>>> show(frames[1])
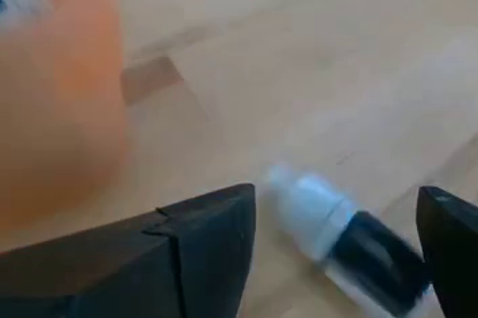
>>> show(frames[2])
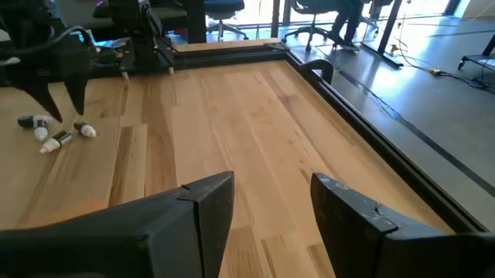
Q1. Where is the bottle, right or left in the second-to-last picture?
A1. right

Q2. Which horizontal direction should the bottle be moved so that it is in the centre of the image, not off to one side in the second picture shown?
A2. right

